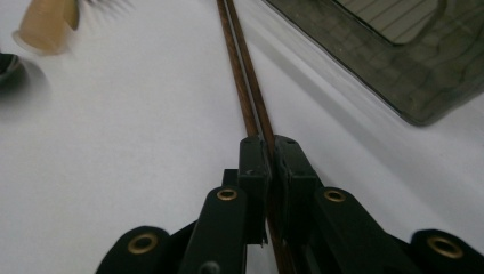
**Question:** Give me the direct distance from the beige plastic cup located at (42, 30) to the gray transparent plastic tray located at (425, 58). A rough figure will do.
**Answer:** 209 mm

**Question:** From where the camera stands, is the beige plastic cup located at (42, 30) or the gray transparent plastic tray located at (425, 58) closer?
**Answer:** the gray transparent plastic tray

